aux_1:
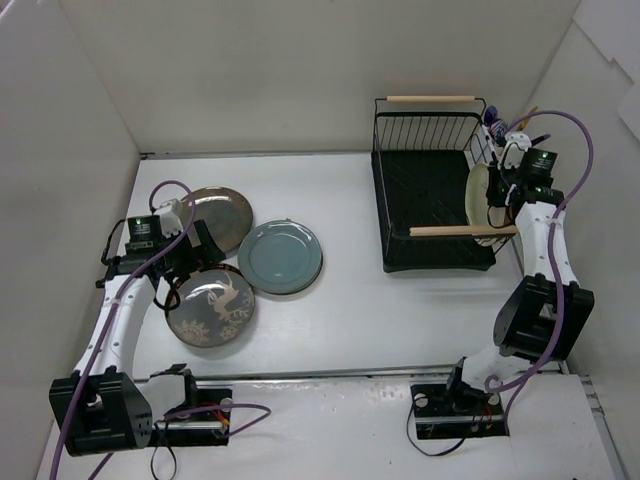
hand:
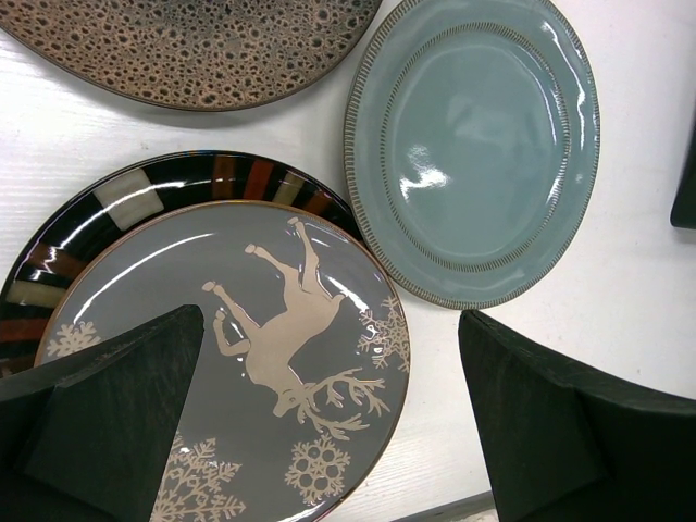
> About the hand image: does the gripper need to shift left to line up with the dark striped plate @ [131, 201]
yes
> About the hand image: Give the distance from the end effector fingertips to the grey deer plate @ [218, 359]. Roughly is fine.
about 13 cm
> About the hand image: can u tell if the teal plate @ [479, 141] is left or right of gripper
right
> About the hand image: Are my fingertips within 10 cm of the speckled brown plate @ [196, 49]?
no
